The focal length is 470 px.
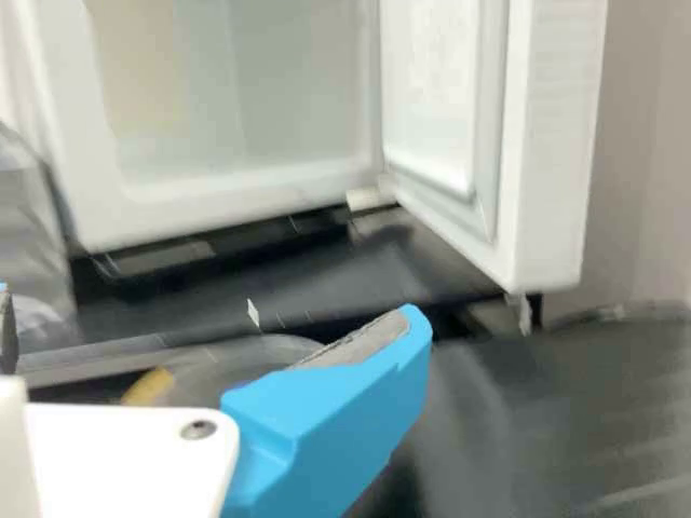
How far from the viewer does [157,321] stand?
1.034 ft

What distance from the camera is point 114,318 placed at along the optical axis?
1.060 feet

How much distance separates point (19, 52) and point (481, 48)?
29.9 centimetres

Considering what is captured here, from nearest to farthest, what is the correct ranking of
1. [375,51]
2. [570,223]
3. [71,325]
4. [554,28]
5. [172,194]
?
[554,28], [570,223], [71,325], [172,194], [375,51]

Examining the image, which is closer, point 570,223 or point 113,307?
point 570,223

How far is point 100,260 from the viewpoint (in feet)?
1.146

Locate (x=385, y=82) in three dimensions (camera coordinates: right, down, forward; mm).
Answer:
(36, -178, 476)

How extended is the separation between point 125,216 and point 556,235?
0.986ft

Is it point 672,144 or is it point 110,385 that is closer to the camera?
point 110,385

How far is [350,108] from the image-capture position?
0.523 m

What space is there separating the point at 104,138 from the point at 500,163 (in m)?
0.273

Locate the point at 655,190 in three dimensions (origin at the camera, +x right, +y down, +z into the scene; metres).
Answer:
(0.229, -0.051, 0.357)

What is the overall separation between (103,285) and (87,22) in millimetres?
187

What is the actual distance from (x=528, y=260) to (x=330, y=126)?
34.4 cm

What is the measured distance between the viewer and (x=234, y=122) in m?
0.500

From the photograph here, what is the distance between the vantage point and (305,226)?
44.5 cm

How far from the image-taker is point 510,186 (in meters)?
0.246

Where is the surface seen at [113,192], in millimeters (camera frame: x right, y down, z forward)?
(-175, -49, 352)

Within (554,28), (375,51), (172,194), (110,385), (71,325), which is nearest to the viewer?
(554,28)

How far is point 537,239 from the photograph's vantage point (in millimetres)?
247

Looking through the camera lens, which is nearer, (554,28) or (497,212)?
(554,28)

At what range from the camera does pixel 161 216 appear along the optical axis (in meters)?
0.378

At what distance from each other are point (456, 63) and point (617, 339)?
187 millimetres
